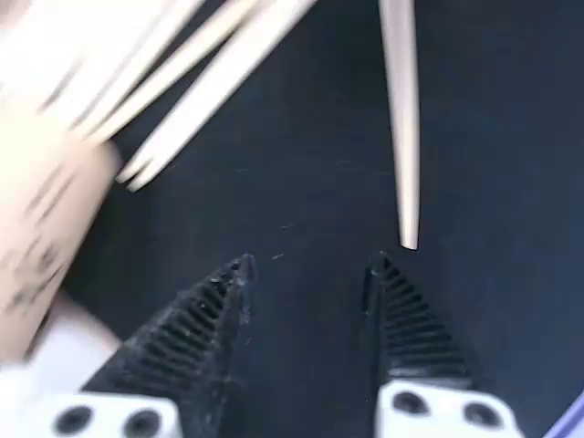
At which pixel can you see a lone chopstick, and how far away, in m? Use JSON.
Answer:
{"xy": [401, 119], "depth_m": 0.241}

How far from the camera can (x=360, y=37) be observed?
0.737ft

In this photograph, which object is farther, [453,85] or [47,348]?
[453,85]

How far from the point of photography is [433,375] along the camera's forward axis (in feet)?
0.281

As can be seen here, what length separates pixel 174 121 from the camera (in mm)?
206

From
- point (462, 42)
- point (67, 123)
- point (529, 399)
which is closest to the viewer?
point (67, 123)

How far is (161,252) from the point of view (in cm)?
21.8

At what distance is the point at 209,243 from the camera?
8.82 inches

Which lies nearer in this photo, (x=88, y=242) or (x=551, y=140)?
(x=88, y=242)

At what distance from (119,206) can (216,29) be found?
3.92 inches

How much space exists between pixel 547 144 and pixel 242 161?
0.203 metres

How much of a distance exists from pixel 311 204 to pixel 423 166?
7.4cm

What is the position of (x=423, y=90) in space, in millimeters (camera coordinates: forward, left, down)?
(241, -80, -71)

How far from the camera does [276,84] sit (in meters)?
0.217

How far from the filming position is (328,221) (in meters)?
0.241

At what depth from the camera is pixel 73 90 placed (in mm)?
191

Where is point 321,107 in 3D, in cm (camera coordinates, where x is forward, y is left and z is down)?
(22.6, -1.9, -5.8)

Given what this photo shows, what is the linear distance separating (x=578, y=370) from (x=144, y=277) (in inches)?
13.22
